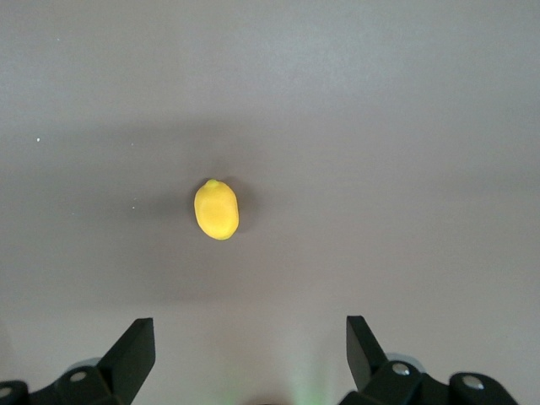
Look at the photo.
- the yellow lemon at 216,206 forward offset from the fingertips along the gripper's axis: 28.3 cm
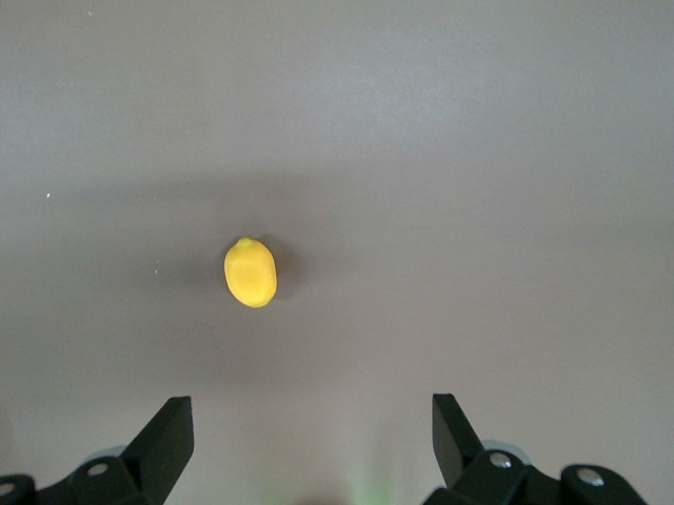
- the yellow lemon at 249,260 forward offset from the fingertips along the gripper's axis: 32.3 cm
